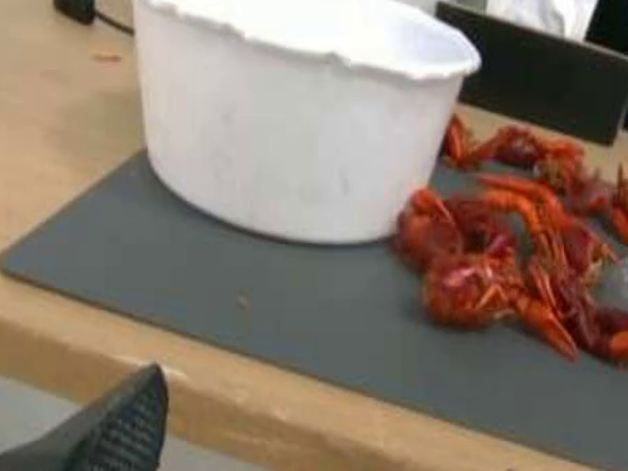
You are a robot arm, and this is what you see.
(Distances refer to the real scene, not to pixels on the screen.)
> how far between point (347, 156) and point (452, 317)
Just about 9.0 cm.
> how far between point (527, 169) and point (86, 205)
Just about 38.4 cm.
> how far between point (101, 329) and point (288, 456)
Just about 9.4 cm.
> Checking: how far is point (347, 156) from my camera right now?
37.2 cm or so.
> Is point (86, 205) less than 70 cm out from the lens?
Yes
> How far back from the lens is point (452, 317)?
Looks like 34.0 cm.
